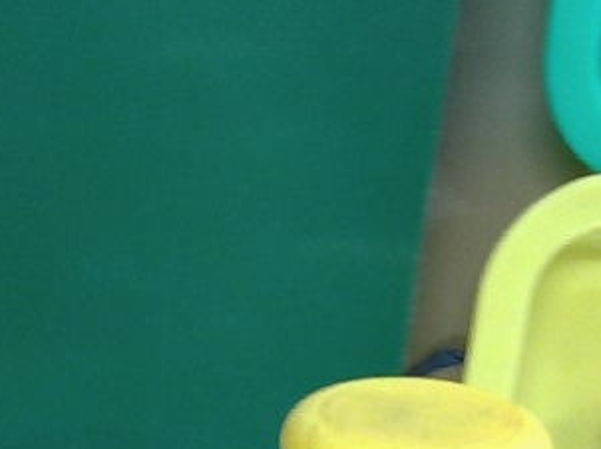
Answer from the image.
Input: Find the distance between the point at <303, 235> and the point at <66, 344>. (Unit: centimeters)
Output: 5.4 centimeters
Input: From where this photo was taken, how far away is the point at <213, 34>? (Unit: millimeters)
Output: 184 millimeters
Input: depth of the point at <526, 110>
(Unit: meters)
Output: 0.264 meters
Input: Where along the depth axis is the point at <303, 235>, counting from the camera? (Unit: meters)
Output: 0.193 meters
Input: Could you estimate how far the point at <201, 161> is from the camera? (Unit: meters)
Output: 0.188 meters
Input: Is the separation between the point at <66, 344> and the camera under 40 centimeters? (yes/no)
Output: yes
